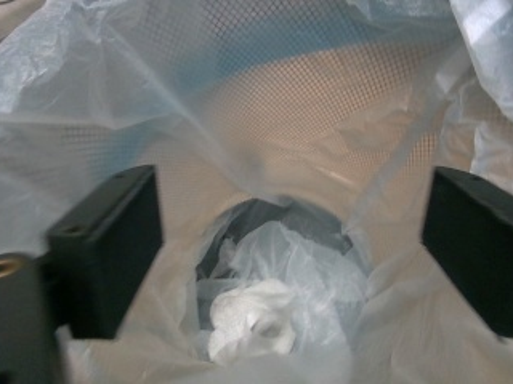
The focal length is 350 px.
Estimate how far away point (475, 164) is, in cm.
15.5
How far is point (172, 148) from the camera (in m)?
0.220
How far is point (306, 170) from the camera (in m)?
0.310
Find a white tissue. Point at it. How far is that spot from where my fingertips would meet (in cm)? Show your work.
Where the fingertips would meet: pixel (302, 212), depth ≈ 11.2 cm
White tissue: pixel (250, 312), depth ≈ 30.5 cm
Forward = object depth - fingertip depth = 30.5 - 11.2 = 19.3 cm
Right of the fingertips ≈ -2.7 cm
Down from the fingertips ≈ 10.0 cm
Distance = sqrt(forward^2 + right^2 + down^2) = sqrt(19.3^2 + (-2.7)^2 + 10.0^2) = 21.9 cm
